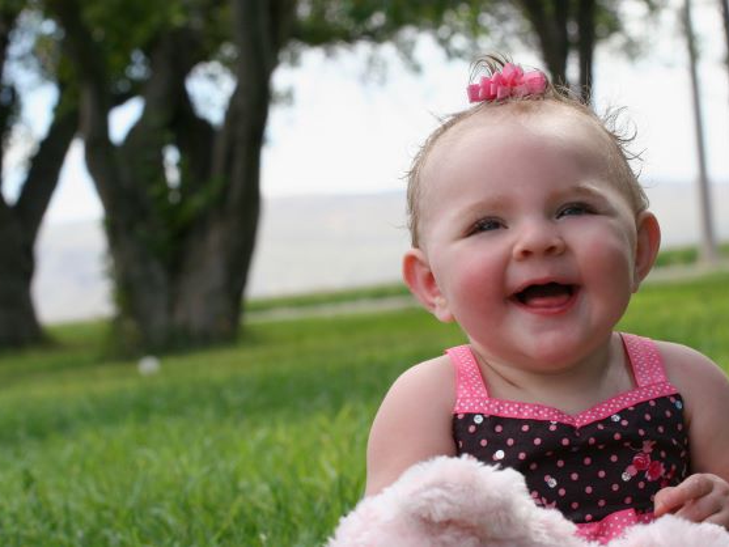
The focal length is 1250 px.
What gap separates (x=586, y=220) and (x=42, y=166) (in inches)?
696

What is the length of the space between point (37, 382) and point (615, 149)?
32.6 ft

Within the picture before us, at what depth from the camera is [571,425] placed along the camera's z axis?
6.78ft

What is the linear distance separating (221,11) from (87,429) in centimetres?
1171

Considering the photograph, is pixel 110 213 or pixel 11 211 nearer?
pixel 110 213

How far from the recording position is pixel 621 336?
2.30 metres

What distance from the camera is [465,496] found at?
164cm

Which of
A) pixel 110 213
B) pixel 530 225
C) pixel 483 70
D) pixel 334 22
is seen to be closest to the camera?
pixel 530 225

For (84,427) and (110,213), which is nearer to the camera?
(84,427)

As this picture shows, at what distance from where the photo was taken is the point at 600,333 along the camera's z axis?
2078mm

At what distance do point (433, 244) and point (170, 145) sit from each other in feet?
41.1

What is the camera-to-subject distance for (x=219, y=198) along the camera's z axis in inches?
532

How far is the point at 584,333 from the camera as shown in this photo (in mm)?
2048

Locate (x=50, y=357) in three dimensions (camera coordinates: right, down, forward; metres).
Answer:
(-3.91, 1.05, 15.46)

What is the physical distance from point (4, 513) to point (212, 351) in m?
9.37

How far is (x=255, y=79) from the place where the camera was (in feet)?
42.3

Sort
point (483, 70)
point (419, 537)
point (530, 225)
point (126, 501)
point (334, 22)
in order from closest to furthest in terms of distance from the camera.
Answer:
point (419, 537)
point (530, 225)
point (483, 70)
point (126, 501)
point (334, 22)

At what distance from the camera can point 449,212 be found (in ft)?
6.99

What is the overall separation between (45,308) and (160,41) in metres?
22.6

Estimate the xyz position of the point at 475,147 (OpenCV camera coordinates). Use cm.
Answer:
(19, -22, 213)

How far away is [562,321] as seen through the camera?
206 centimetres

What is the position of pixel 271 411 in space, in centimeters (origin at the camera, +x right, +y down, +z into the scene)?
(-42, 63, 568)
